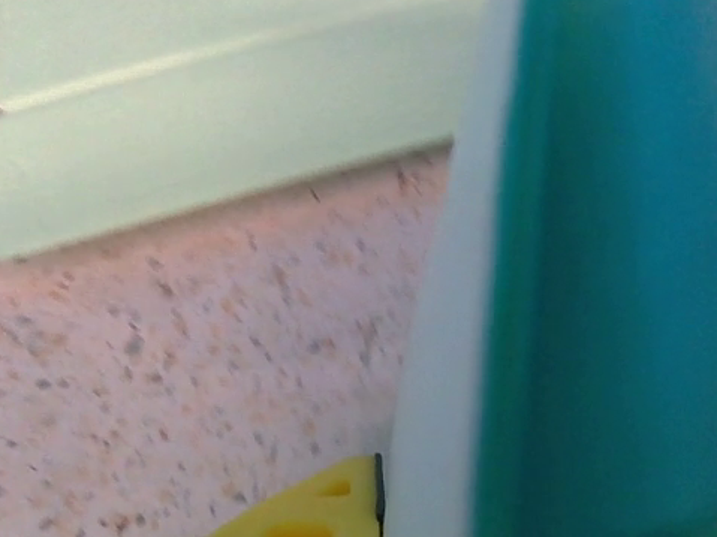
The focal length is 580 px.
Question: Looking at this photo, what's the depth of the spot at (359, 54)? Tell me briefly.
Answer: The camera is separated from the spot at (359, 54) by 0.148 m.

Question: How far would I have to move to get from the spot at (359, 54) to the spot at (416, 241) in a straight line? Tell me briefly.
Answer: A string stretched from the spot at (359, 54) to the spot at (416, 241) would measure 0.050 m.

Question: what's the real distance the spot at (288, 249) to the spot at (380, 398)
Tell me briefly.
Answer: A string stretched from the spot at (288, 249) to the spot at (380, 398) would measure 0.042 m.

